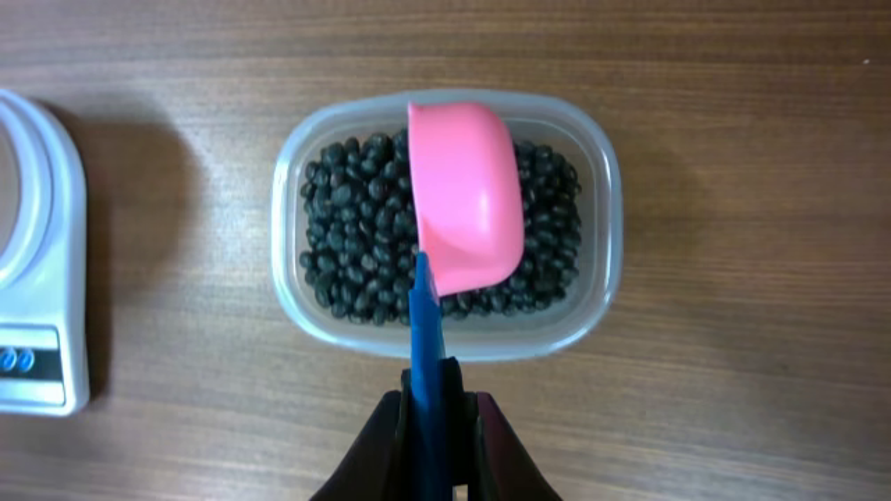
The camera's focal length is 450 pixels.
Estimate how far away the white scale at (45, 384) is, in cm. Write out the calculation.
Actual size ≈ 20.3 cm
Opposite edges: (44, 110), (44, 414)
Apparent size = 414 - 110 = 304 px
Distance from the camera = focal length · actual size / apparent size = 450 · 20.3 / 304 = 30.0 cm
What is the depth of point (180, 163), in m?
0.304
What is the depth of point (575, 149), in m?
0.207
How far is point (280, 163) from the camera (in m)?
0.214
